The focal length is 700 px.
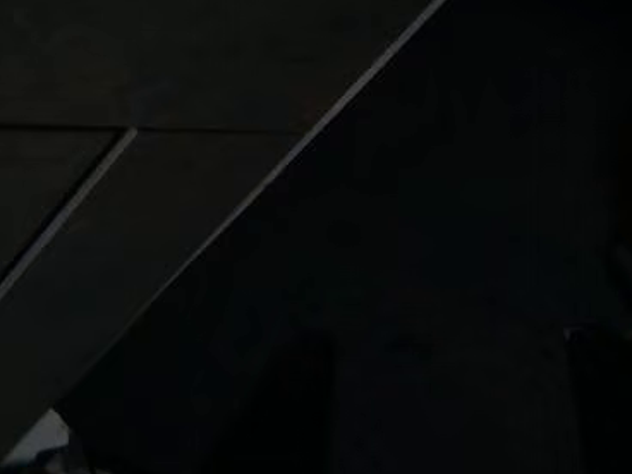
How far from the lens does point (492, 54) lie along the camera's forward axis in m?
0.60

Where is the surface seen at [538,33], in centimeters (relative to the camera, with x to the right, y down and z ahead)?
(19.0, -17.5, 57.8)

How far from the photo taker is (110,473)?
2.559ft

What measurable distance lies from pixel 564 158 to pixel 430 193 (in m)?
0.13

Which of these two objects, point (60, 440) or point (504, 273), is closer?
point (504, 273)

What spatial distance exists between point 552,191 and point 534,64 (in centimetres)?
11.4

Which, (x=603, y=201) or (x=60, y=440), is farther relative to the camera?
(x=60, y=440)

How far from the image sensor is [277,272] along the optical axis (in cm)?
70.3

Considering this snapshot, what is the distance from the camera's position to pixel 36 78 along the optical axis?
0.743ft

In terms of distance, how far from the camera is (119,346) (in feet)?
2.56

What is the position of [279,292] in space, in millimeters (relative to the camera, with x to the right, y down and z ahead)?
(-36, 56, 707)

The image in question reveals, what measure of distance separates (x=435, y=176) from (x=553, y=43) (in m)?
0.16

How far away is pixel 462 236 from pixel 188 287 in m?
0.29

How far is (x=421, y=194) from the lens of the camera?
0.65m

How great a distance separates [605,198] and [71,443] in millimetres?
620

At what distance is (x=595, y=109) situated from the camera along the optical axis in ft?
1.93

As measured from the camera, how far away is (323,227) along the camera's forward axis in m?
0.68

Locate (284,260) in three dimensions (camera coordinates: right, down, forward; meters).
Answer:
(-0.031, 0.022, 0.699)

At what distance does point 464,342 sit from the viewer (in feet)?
2.15

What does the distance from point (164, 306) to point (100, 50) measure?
540 millimetres
